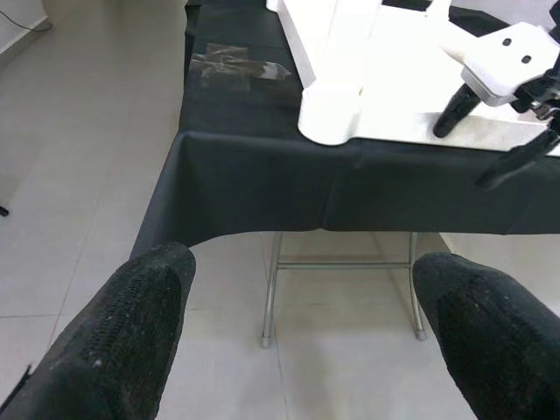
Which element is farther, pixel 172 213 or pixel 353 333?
pixel 353 333

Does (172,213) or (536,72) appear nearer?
(536,72)

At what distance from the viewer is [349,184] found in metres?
0.376

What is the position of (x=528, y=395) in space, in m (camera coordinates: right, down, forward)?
(0.041, 0.031, 0.060)

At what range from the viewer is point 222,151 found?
1.104 ft

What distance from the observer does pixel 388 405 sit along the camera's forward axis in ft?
2.747

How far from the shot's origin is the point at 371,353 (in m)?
0.928

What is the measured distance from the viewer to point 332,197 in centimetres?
38.5

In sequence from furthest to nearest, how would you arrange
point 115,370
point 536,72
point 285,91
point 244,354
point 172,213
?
point 244,354 → point 285,91 → point 172,213 → point 536,72 → point 115,370

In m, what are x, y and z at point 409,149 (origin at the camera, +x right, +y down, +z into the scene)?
(0.128, -0.064, 0.367)

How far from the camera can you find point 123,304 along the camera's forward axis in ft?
0.219

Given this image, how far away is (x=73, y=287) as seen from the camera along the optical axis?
3.003 feet

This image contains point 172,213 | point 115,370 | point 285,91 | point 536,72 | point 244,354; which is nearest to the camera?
point 115,370

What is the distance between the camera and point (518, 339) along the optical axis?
0.063 metres

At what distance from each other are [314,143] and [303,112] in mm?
32

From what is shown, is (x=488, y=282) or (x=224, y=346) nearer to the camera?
(x=488, y=282)

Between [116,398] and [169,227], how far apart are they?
0.294m

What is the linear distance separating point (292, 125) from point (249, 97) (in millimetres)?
70

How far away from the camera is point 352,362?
90.2 cm

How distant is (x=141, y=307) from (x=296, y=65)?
0.470 metres

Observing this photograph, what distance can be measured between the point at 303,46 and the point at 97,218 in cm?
92.6

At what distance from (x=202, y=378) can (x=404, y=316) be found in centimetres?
58.7

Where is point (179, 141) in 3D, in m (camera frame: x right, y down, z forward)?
(-0.095, -0.064, 0.325)
